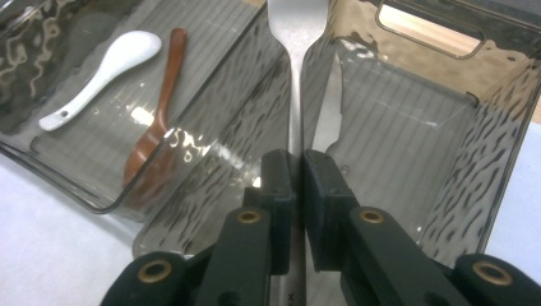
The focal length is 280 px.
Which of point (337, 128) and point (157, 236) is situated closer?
point (157, 236)

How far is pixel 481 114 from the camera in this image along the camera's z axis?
0.23 metres

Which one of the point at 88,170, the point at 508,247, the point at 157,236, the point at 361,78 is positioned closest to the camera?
the point at 157,236

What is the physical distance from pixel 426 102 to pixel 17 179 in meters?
0.37

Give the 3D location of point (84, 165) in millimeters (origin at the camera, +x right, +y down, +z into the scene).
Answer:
(-161, 10, 240)

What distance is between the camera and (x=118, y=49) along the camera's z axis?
25.9 centimetres

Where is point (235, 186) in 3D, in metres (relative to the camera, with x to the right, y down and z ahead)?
(-0.029, 0.028, 0.229)

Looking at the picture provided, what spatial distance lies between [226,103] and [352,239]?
0.17 meters

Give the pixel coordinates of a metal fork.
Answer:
(294, 77)

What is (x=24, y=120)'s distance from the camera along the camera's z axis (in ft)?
0.84

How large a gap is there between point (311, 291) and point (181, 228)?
4.09 inches

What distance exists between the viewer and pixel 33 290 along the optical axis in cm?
20.7

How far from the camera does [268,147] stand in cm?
24.3

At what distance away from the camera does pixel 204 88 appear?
0.582ft

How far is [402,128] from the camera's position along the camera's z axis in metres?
0.24

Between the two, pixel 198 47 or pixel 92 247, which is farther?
pixel 198 47

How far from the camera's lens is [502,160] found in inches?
6.41

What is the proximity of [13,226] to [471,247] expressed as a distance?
1.064 feet
